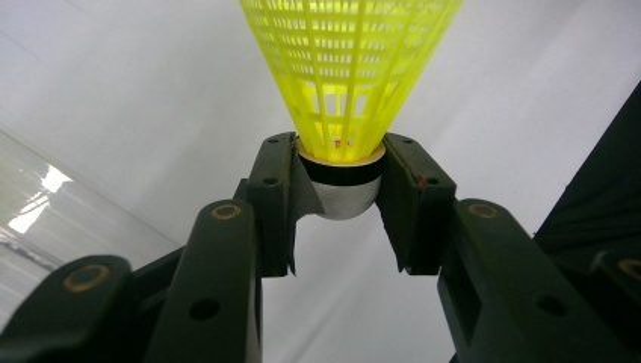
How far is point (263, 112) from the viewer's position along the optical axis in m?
0.174

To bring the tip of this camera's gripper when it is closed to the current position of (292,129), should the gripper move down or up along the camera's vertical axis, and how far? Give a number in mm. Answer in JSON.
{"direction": "up", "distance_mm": 24}

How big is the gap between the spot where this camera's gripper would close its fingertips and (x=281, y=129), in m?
0.077

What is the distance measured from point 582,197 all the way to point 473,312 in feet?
0.897

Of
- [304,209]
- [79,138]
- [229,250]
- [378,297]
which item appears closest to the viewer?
[229,250]

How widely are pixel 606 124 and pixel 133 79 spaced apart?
283 millimetres

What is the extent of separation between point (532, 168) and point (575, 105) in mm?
50

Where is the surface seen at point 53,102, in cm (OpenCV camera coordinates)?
(-12.9, -3.8, 15.7)

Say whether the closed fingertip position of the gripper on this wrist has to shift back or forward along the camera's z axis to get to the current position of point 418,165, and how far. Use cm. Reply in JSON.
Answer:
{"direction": "back", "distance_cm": 1.8}

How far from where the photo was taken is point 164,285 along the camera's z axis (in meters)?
0.069

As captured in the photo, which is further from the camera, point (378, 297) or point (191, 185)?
point (378, 297)

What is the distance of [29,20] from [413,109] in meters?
0.196

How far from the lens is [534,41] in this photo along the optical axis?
0.199 metres

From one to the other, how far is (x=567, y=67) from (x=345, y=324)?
8.22 inches

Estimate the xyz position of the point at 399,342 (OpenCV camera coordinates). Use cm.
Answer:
(4.7, 9.6, 19.5)

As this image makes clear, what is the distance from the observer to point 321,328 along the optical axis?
18.6cm

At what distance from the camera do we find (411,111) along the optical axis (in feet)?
0.617

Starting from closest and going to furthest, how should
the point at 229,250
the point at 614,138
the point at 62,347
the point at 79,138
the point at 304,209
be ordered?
the point at 62,347 < the point at 229,250 < the point at 304,209 < the point at 79,138 < the point at 614,138

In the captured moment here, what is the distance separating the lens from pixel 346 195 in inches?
3.88

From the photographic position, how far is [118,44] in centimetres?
16.0

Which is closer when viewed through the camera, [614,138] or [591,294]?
[591,294]

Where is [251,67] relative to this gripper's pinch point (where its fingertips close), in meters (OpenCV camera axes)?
(-0.041, -0.055, 0.064)

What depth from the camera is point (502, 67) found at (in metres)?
0.196

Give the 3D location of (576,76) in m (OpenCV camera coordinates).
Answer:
(0.161, -0.066, 0.205)

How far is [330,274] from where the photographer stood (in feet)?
0.609

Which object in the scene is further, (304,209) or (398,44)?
(304,209)

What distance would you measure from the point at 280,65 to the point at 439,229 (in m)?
0.057
